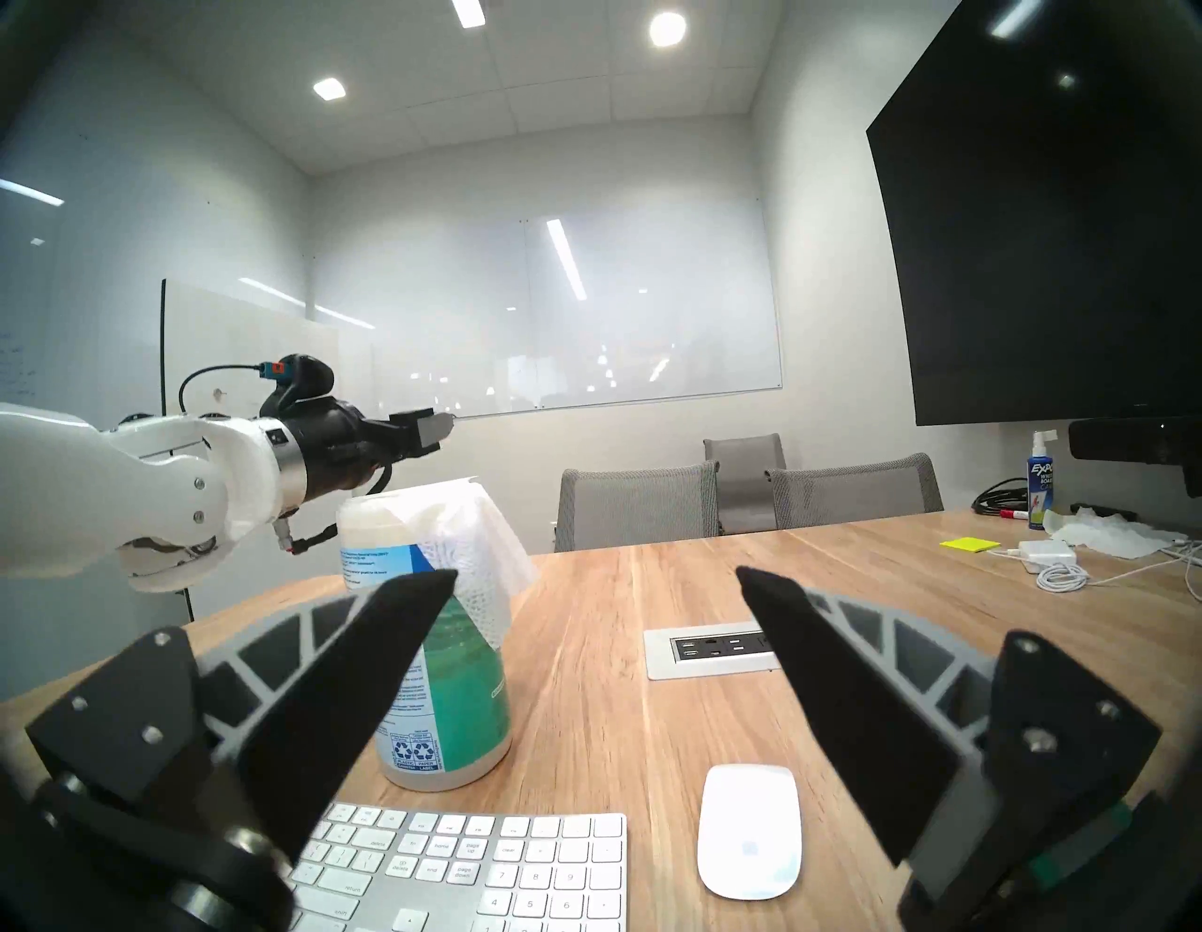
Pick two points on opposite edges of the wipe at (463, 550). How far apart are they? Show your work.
Physical size ≈ 11.7 cm
Edges: (381, 493), (521, 590)
Size in pixels = √((521 - 381)² + (590 - 493)²) = 170 px
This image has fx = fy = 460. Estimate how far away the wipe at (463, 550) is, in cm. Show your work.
Distance from the camera = focal length · physical size / size in pixels = 460 · 11.7 / 170 = 31.7 cm
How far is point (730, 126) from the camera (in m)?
2.668
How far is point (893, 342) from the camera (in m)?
1.524
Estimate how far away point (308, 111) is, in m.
2.219
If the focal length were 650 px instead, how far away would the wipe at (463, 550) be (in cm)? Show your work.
Distance from the camera = focal length · physical size / size in pixels = 650 · 11.7 / 170 = 44.7 cm
